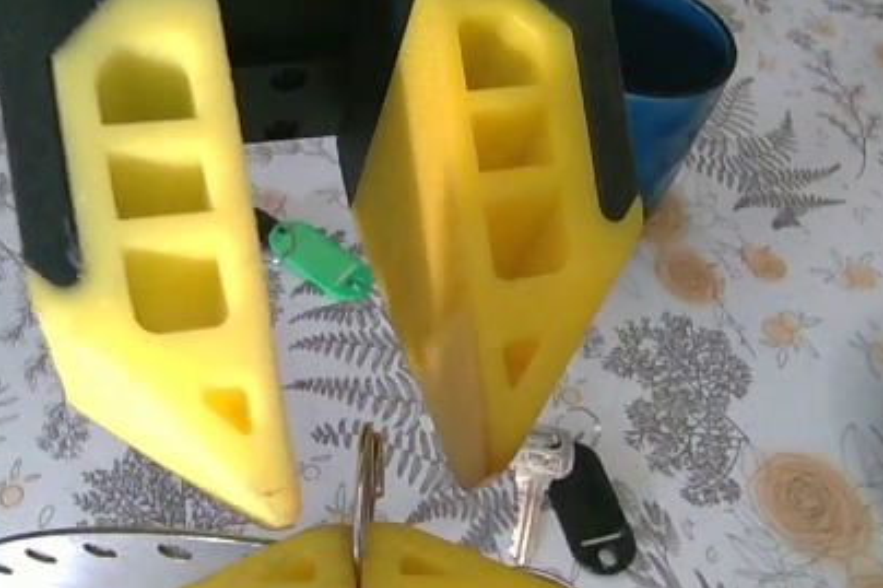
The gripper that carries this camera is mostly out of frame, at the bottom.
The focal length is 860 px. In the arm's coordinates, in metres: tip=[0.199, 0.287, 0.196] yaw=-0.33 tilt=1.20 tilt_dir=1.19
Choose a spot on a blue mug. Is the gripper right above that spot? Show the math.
Blue mug: pixel (676, 44)
Going straight down, the gripper lands: below the image
Error right in the image: about 0.159 m
Error up in the image: about 0.275 m
Image right, in the arm's axes = (cos(yaw), sin(yaw)) = (cos(-0.33), sin(-0.33)) = (0.946, -0.324)
Image up, in the arm's axes = (-sin(yaw), cos(yaw)) = (0.324, 0.946)
Move = error right * image right + error up * image up = 0.159 * (0.946, -0.324) + 0.275 * (0.324, 0.946) = (0.240, 0.209) m
Goal = tip + move = (0.199, 0.287) + (0.240, 0.209) = (0.439, 0.496) m
Distance to move = sqrt(0.240^2 + 0.209^2) = 0.318 m
Lined up (within 0.02 m)? 0.318 >= 0.02, so no
